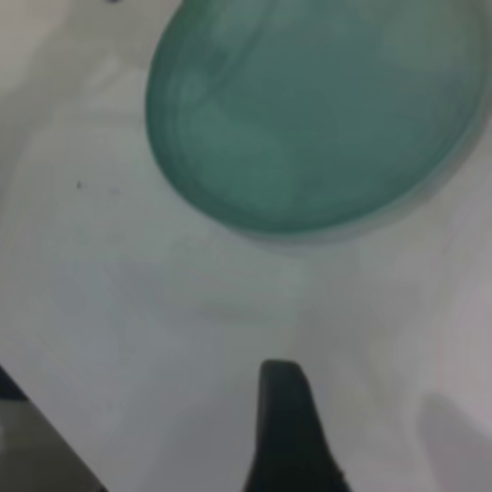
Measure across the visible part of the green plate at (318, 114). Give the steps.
Physical size: about 19.6 cm
Edges: (146, 117), (483, 117)
Size in the image = 483 - 146 = 337 px
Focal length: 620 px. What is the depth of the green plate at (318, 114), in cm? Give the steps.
Distance = focal length * physical size / size in the image = 620 * 19.6 / 337 = 36.1 cm
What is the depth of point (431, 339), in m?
0.307
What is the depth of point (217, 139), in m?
0.388
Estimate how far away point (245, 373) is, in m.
0.349
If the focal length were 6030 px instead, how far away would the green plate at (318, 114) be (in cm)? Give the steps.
Distance = focal length * physical size / size in the image = 6030 * 19.6 / 337 = 350.7 cm
